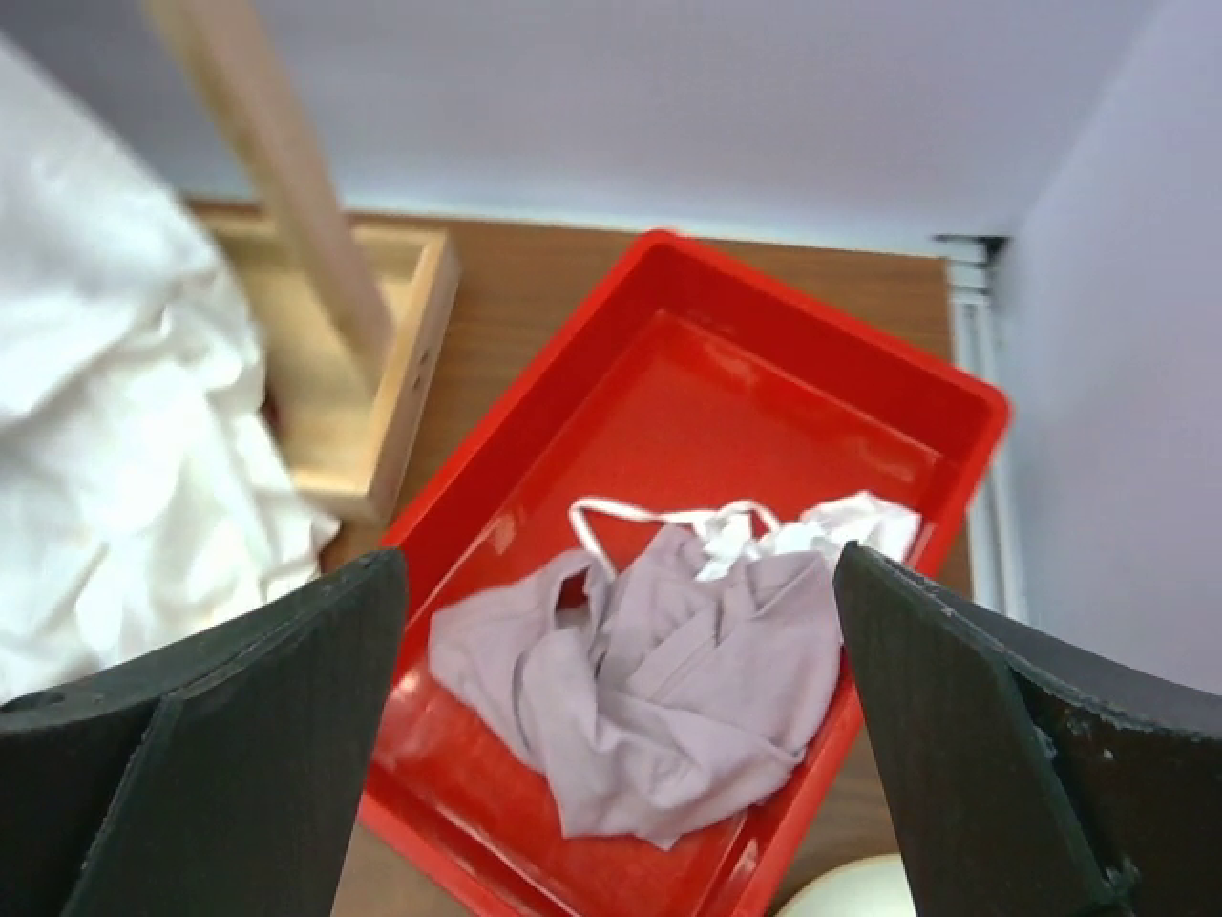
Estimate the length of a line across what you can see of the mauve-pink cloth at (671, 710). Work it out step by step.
Actual size ≈ 15.3 cm
Edge pixels: (613, 583), (722, 819)
Size in the image = √((722 − 613)² + (819 − 583)²) = 260 px
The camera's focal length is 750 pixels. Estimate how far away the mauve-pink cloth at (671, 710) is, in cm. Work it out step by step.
Depth = focal length × actual size ÷ size in the image = 750 × 15.3 ÷ 260 = 44.1 cm
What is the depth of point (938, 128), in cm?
58.7
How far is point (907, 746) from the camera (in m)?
0.112
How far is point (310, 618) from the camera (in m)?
0.104
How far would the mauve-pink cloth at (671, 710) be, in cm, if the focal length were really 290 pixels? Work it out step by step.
Depth = focal length × actual size ÷ size in the image = 290 × 15.3 ÷ 260 = 17.1 cm
